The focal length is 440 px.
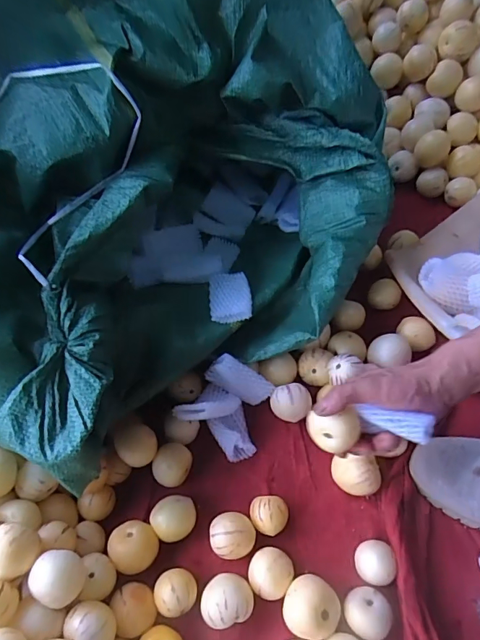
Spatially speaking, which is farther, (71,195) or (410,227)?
(410,227)

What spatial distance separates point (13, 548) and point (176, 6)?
23.59 inches

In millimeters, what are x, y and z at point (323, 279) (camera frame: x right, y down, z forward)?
(107, -51, 567)

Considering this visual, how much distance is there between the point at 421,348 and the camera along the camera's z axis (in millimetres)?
616

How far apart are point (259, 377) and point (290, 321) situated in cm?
9.3

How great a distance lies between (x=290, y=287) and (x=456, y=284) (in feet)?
0.718

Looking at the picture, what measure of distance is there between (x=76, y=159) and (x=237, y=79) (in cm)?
21.3

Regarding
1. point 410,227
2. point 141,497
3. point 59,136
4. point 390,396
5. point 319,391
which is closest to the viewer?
point 390,396

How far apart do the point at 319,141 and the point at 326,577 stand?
529 mm

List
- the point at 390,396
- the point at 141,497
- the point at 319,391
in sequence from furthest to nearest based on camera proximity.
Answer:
the point at 319,391 → the point at 141,497 → the point at 390,396

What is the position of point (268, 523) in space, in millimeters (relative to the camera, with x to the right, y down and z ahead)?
(32, 228, 483)

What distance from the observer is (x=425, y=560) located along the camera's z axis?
18.57 inches

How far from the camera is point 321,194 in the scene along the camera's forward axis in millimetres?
607

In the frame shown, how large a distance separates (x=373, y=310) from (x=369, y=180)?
8.04 inches

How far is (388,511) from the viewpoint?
0.491m

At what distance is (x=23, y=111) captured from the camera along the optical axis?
1.633 feet

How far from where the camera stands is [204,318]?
22.46 inches

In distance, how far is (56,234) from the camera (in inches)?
20.75

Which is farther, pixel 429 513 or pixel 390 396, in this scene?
pixel 429 513

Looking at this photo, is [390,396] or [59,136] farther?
[59,136]

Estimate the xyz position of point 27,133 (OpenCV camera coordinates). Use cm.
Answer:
(-23.3, -20.5, 49.5)

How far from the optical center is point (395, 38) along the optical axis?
84.5 centimetres

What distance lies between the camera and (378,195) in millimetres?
582
